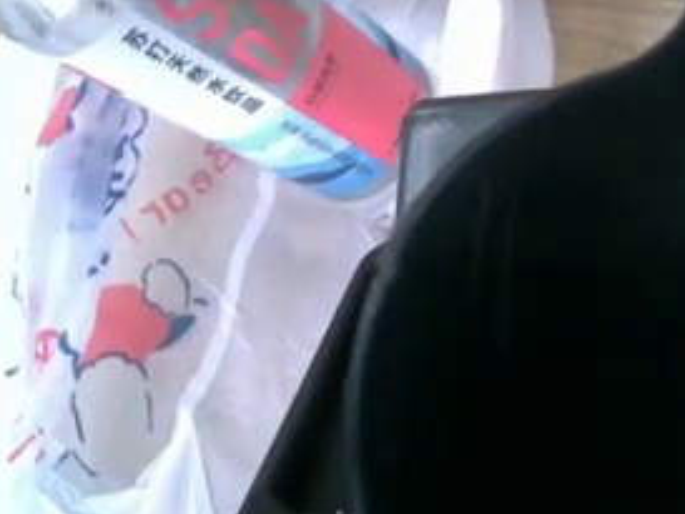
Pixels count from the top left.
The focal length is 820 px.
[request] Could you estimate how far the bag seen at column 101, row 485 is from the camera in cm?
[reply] Approximately 36.5 cm.
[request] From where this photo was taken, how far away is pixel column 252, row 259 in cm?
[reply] Approximately 34.8 cm.
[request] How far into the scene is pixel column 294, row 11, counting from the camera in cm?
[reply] Approximately 21.4 cm.
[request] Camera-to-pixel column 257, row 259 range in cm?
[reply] Approximately 34.6 cm.
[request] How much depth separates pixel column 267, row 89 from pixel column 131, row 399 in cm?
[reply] Approximately 14.9 cm.
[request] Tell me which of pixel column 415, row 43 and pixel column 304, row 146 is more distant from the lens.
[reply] Pixel column 415, row 43.
